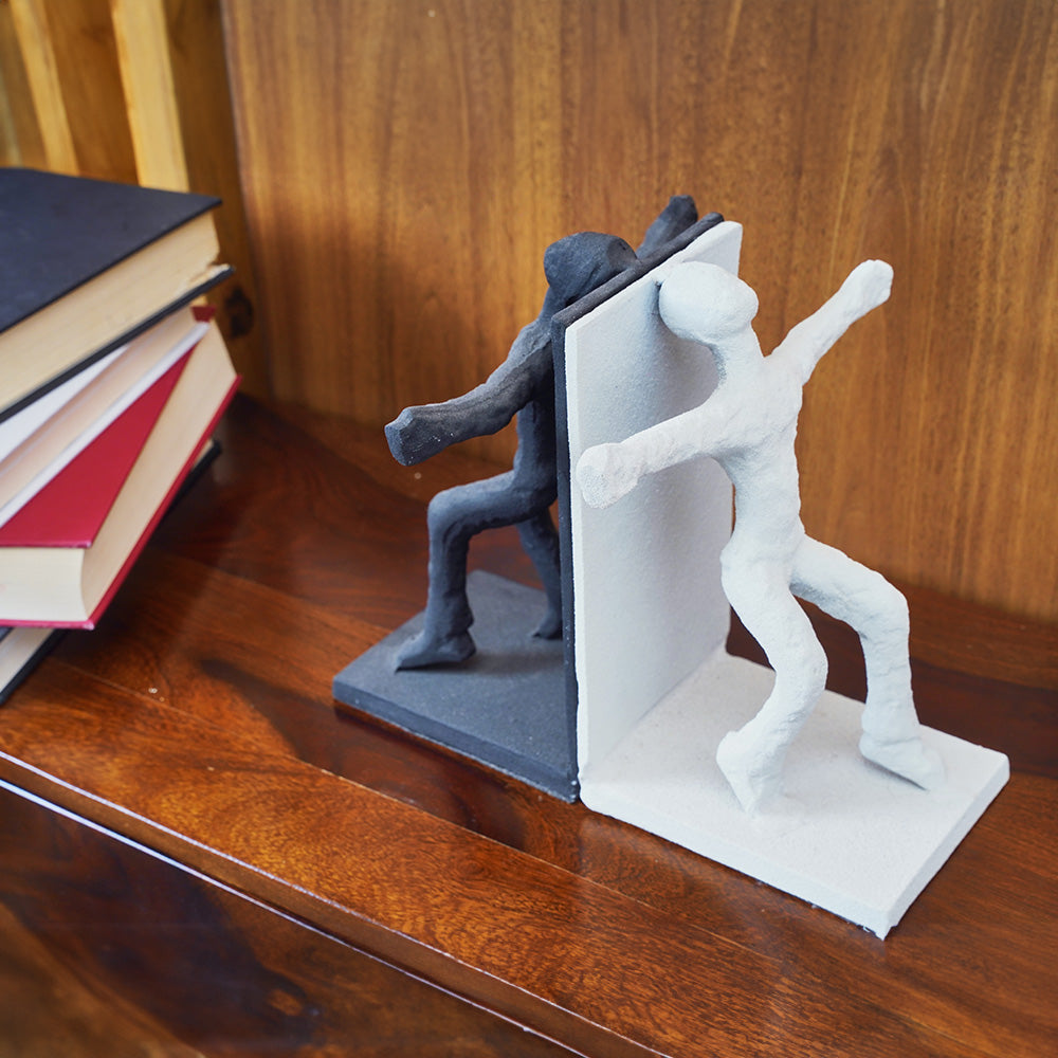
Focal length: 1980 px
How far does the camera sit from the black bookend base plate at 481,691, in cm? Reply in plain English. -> Seen from the camera, the black bookend base plate at 481,691 lies at a depth of 68.1 centimeters.
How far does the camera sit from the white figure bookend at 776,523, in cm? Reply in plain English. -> Seen from the camera, the white figure bookend at 776,523 lies at a depth of 60.0 centimeters.
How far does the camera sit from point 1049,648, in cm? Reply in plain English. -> Seen from the camera, point 1049,648 lies at a depth of 71.3 centimeters.
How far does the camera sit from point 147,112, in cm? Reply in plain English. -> Seen from the camera, point 147,112 lies at a depth of 83.0 centimeters.
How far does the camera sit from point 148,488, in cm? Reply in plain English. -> Seen from the camera, point 148,488 lies at a depth of 75.3 centimeters.
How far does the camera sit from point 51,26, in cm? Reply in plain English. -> Seen from the camera, point 51,26 lies at a depth of 82.7 centimeters.
